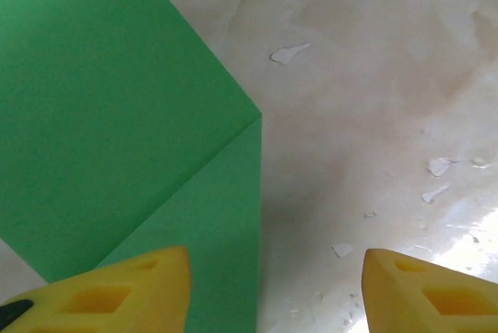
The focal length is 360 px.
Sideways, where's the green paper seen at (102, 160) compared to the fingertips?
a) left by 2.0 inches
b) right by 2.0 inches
a

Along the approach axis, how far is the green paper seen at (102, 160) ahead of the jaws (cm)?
2.2 centimeters.

